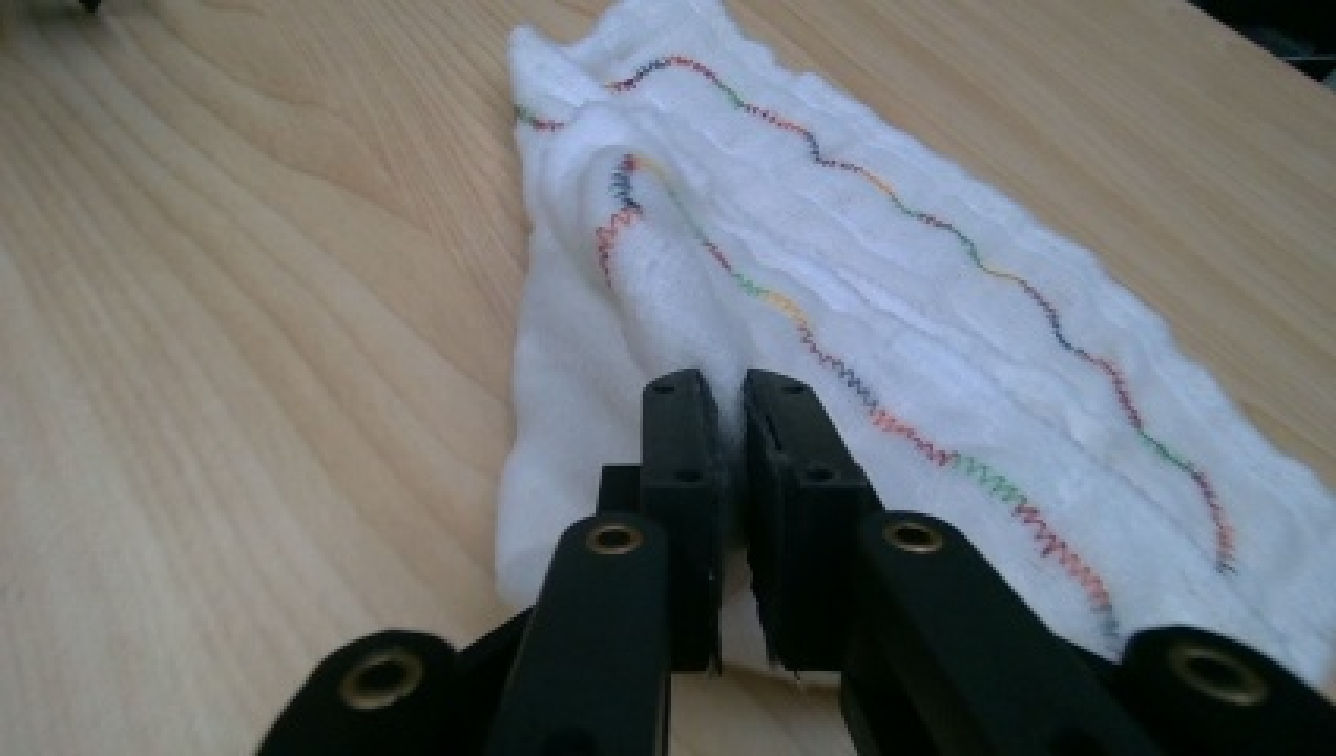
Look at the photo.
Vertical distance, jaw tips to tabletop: 1.9in
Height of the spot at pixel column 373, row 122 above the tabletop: 0.0in
